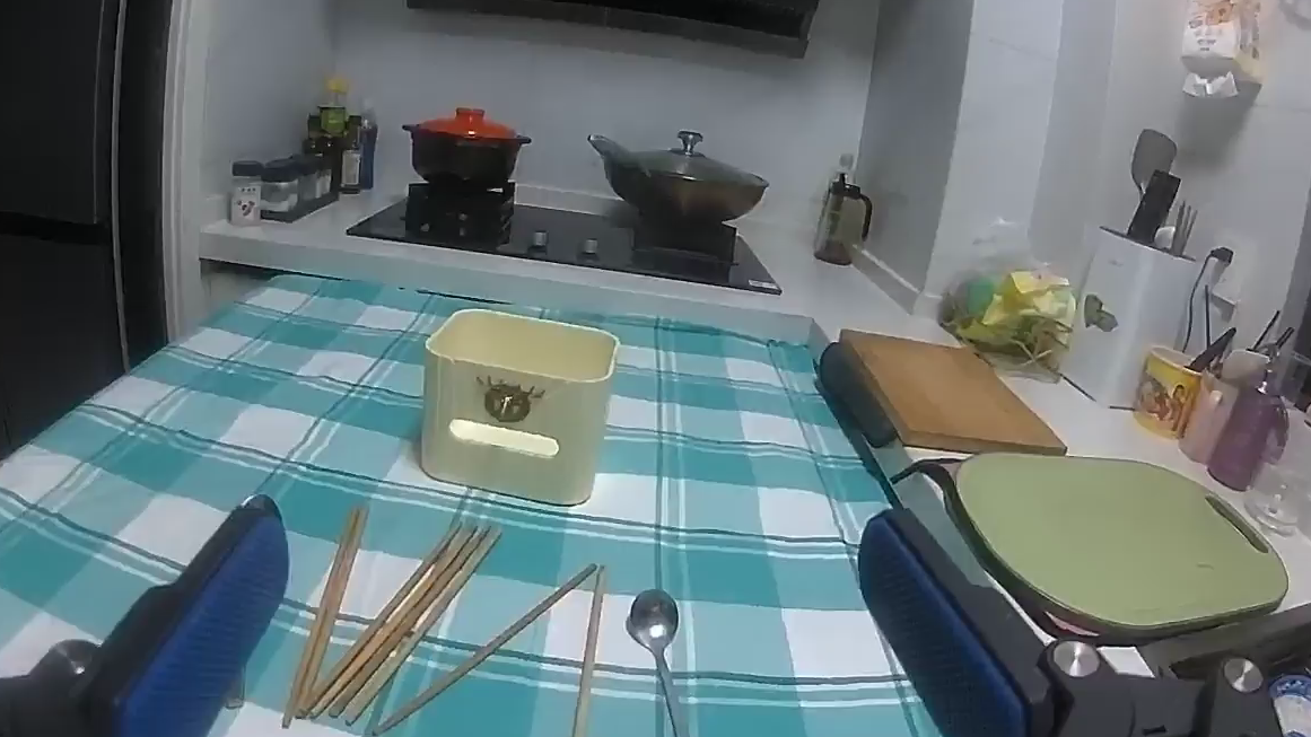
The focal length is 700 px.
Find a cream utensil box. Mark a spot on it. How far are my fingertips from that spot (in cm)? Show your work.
Where the fingertips would meet: pixel (575, 496), depth ≈ 12.9 cm
Cream utensil box: pixel (515, 392), depth ≈ 56.6 cm
Ahead = object depth - fingertip depth = 56.6 - 12.9 = 43.7 cm
Right of the fingertips ≈ -4.6 cm
Down from the fingertips ≈ 3.5 cm
Distance = sqrt(ahead^2 + right^2 + down^2) = sqrt(43.7^2 + (-4.6)^2 + 3.5^2) = 44.1 cm
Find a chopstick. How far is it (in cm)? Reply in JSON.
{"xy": [547, 600], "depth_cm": 47.5}
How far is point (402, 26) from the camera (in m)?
1.493
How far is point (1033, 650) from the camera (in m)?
0.068
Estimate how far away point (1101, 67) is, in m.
0.819
